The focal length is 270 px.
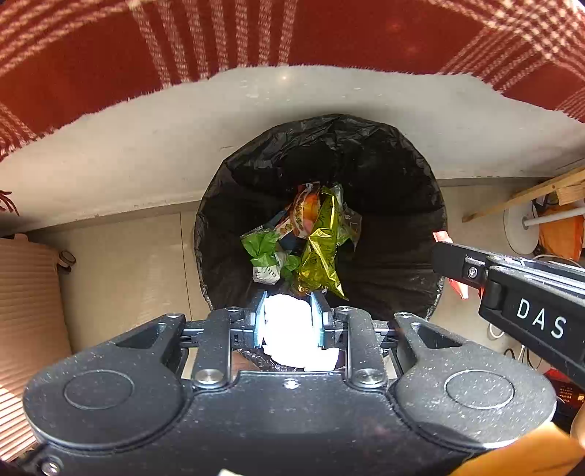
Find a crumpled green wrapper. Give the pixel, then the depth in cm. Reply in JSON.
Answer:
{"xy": [261, 247], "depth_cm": 38.0}

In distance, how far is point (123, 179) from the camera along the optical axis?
38.8 centimetres

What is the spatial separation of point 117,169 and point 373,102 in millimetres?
366

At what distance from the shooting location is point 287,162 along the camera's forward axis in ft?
1.078

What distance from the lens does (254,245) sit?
0.380 m

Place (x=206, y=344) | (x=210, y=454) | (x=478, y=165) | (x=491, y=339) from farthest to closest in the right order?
(x=491, y=339) > (x=478, y=165) > (x=206, y=344) > (x=210, y=454)

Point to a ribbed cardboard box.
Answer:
(26, 293)

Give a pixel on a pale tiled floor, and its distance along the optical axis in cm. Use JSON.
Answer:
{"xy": [128, 264], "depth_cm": 61.4}

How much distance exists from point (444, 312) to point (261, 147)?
0.715m

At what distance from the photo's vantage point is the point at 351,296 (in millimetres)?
389

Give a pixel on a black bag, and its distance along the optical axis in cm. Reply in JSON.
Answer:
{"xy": [384, 176], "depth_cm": 35.2}

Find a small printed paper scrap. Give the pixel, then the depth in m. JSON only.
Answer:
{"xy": [266, 273], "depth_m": 0.381}

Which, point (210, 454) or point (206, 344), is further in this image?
point (206, 344)

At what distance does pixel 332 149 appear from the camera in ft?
1.108

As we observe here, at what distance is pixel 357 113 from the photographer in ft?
0.988

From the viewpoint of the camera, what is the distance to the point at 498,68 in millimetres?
146

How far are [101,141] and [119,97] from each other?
6.34 inches

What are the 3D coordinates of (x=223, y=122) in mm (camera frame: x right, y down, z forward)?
(-76, -123, 288)

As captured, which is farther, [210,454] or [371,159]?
[371,159]

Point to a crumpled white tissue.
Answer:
[293,333]

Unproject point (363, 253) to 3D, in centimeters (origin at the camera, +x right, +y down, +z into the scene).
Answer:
(11.1, 3.5, 40.8)

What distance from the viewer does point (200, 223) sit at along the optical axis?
0.273 m

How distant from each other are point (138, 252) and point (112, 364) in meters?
0.658
